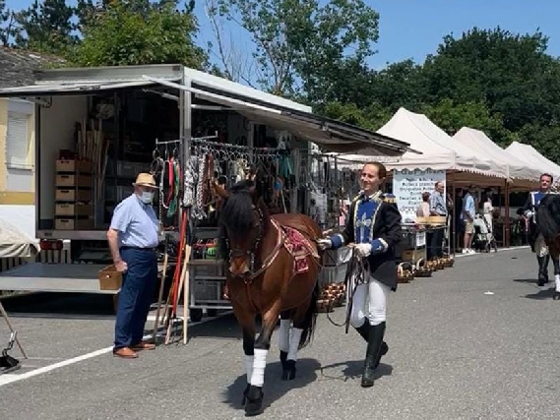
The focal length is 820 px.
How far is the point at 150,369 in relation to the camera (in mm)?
8245

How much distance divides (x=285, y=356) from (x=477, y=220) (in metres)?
18.7

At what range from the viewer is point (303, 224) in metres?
7.98

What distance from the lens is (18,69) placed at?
22.5m

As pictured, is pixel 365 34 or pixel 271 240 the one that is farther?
pixel 365 34

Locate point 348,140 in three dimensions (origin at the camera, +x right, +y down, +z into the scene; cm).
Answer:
(110, -112, 1312)

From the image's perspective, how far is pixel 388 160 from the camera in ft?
67.9

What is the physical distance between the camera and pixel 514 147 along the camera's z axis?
3268cm

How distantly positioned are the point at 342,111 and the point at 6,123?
2862cm

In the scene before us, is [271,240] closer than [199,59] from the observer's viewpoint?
Yes

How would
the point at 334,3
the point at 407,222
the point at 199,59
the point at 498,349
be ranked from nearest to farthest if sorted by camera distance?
the point at 498,349, the point at 407,222, the point at 199,59, the point at 334,3

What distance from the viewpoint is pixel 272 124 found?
1260cm

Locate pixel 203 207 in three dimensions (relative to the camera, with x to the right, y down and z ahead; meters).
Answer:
(-0.98, -0.04, 10.52)

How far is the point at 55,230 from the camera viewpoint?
12.7 meters

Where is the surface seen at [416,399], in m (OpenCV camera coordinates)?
(1.12, 1.55, 6.68)

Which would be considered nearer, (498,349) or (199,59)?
(498,349)

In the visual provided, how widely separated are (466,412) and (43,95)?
24.1ft

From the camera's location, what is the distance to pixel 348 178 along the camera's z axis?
17.4 m

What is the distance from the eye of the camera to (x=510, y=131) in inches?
2083

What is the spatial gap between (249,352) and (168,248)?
4.38 m

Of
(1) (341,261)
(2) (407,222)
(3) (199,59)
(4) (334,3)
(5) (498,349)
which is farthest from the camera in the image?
(4) (334,3)

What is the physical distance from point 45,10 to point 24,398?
217 feet

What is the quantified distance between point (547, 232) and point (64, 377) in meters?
7.87
